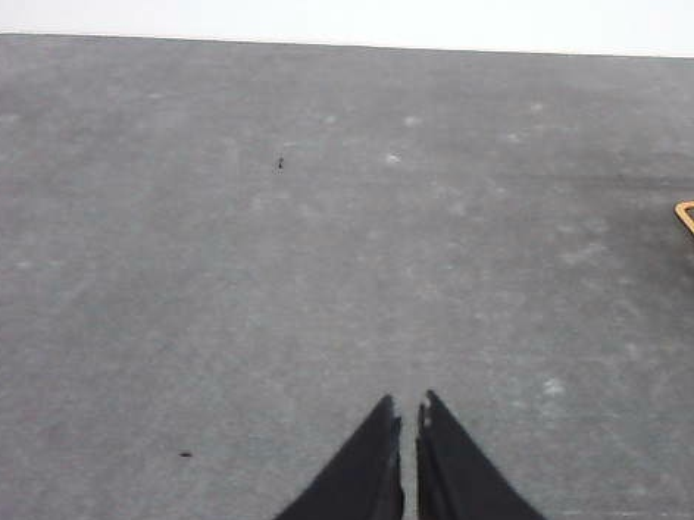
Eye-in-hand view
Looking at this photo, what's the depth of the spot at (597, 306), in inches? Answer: 13.0 inches
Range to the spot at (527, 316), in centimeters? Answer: 32.5 centimeters
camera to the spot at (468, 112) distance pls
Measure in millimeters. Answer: 550 millimeters
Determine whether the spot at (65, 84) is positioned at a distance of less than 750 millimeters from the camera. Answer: yes
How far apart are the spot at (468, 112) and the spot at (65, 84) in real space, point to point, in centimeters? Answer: 34.3 centimeters
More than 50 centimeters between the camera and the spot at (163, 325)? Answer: no
